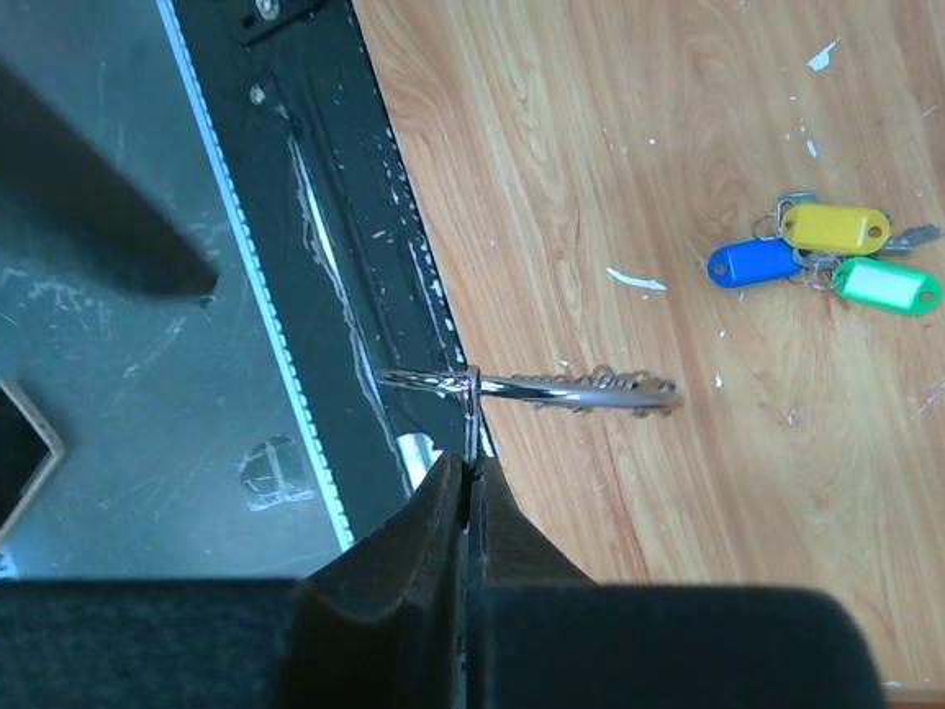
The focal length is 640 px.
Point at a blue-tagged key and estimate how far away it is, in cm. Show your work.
Position in the image: (747, 262)
Edge pixels: (708, 271), (794, 254)
Size in the image = √((794 - 708)² + (271 - 254)²) = 88 px
Real size ≈ 4.3 cm
Distance = focal length · real size / size in the image = 640 · 4.3 / 88 = 31.3 cm
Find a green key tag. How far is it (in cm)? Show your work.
Position in the image: (867, 279)
Edge pixels: (835, 271), (941, 300)
Size in the image = √((941 - 835)² + (300 - 271)²) = 110 px
Real size ≈ 5.1 cm
Distance = focal length · real size / size in the image = 640 · 5.1 / 110 = 29.7 cm
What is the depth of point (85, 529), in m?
0.518
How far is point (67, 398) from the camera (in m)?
0.498
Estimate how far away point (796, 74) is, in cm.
31.3
